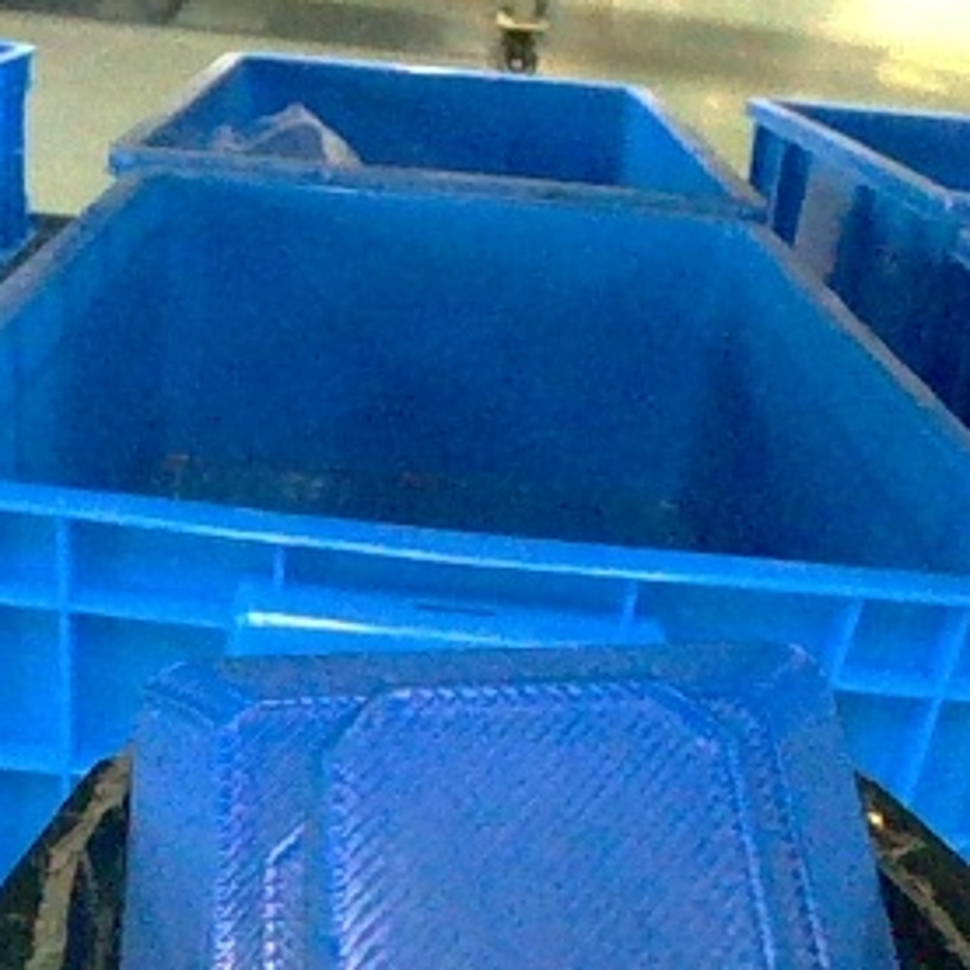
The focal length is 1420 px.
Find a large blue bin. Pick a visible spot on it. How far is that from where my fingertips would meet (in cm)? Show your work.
Where the fingertips would meet: at (485, 823), depth ≈ 10.0 cm
Large blue bin: at (418, 124), depth ≈ 113.1 cm
Ahead = object depth - fingertip depth = 113.1 - 10.0 = 103.1 cm
Right of the fingertips ≈ 3.6 cm
Down from the fingertips ≈ -32.7 cm
Total distance = √(ahead² + right² + down²) = √(103.1² + 3.6² + (-32.7)²) = 108.2 cm
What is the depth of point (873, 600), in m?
0.337
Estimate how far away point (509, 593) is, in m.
0.340
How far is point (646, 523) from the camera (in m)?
0.753
